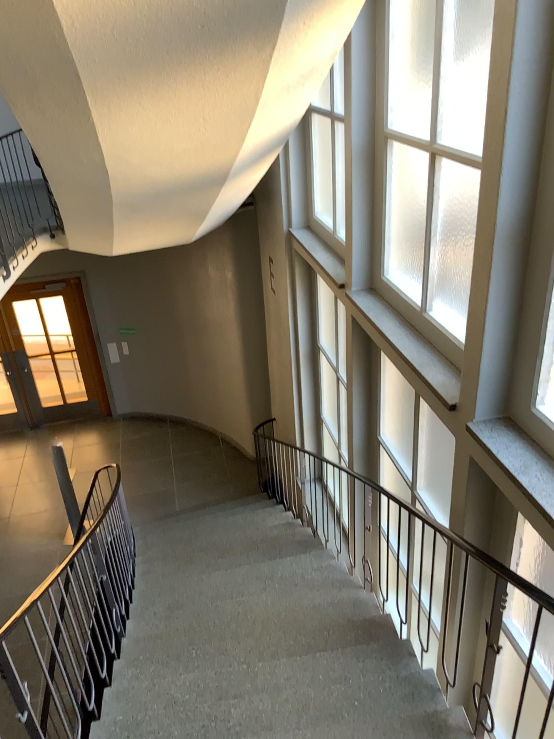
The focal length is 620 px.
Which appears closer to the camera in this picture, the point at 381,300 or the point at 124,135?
the point at 124,135

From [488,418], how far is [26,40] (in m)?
2.34

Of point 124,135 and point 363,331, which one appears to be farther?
point 363,331

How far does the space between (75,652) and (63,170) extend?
2.61 meters

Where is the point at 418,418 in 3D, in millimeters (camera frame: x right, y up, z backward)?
(860, -344, -3711)

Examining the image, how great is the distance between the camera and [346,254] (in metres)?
4.45

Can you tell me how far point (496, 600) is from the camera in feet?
9.77

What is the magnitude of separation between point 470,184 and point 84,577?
8.80 feet

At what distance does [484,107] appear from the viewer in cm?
217

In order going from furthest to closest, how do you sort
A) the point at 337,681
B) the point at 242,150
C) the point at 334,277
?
the point at 334,277 > the point at 242,150 > the point at 337,681

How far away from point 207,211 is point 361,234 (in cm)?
137

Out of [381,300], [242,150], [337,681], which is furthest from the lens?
[381,300]

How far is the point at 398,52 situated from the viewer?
3312 mm

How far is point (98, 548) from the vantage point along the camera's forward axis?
152 inches

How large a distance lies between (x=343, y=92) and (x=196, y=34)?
213cm

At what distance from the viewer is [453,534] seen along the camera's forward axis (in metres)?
2.90

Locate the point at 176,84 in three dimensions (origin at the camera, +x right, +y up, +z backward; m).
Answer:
(-0.43, 1.18, -2.62)

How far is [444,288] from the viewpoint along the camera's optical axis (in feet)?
10.5

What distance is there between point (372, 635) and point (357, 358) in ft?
6.39

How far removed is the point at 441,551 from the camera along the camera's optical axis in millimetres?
3186

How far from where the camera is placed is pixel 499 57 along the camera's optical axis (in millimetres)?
2072

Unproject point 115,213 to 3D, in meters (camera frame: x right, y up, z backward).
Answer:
(-1.16, 1.07, -4.44)

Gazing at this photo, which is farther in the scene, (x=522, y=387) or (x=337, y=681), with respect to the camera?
(x=337, y=681)
